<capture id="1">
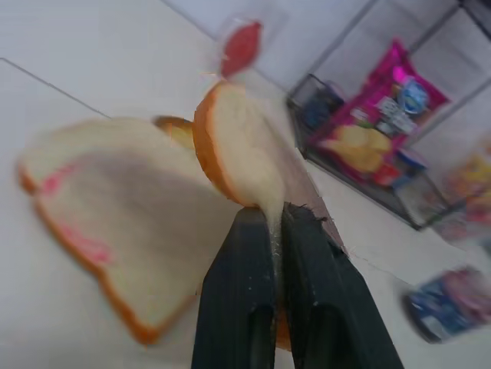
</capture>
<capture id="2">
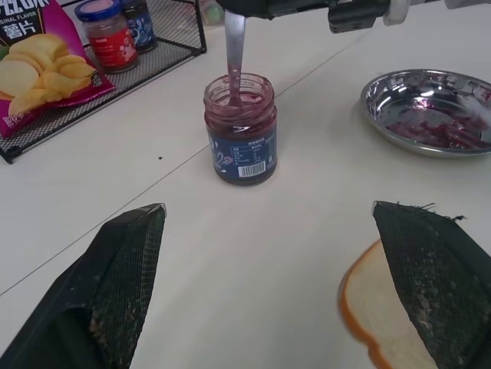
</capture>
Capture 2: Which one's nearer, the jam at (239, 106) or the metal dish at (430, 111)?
The closer one is the jam.

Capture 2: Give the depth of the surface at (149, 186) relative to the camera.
I'd estimate 0.279 meters.

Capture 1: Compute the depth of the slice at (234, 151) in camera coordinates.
About 0.099 meters from the camera.

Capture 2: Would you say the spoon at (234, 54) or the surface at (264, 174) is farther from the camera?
The surface at (264, 174), I'd say.

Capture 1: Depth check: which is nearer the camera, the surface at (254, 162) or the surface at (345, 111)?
Looks like the surface at (254, 162).

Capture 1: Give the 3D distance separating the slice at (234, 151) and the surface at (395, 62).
About 0.415 meters apart.

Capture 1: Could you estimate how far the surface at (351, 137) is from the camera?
0.452 meters from the camera.

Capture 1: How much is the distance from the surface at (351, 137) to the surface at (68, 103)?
~0.367 meters

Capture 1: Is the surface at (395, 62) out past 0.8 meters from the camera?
no

